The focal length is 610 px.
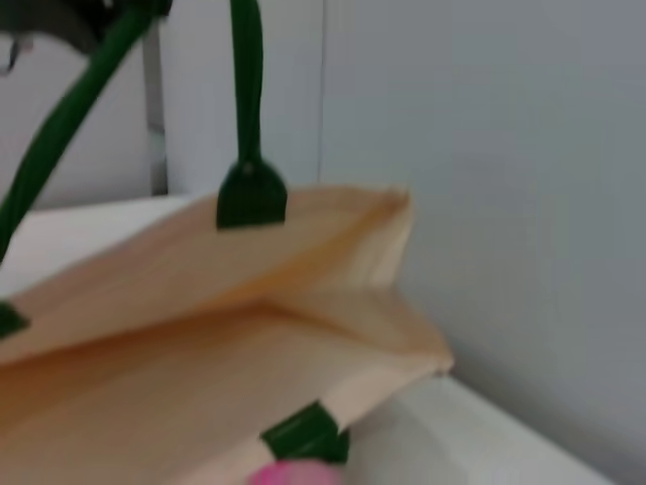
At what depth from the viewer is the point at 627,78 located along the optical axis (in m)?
0.348

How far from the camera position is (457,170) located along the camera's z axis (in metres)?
0.472

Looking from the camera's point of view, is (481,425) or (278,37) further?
(278,37)

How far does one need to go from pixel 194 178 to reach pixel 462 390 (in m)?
0.557

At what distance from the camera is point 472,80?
445 mm

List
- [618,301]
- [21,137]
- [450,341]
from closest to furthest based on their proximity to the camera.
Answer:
1. [618,301]
2. [450,341]
3. [21,137]

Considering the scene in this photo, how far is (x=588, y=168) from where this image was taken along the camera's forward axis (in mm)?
380

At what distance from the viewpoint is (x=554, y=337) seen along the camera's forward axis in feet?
1.402

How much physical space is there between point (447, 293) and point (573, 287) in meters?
0.116

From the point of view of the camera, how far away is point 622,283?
1.246 ft

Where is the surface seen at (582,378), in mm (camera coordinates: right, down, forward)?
(170, 90, 415)

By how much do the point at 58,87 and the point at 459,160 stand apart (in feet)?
1.973

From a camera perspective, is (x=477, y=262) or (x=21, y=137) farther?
(x=21, y=137)

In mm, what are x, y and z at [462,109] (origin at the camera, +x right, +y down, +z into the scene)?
(99, -100, 457)

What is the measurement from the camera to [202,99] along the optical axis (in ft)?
2.693

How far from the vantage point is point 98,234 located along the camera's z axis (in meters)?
0.765

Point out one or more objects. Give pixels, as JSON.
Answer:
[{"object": "peach", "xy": [293, 473]}]

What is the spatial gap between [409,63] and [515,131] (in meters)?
0.119
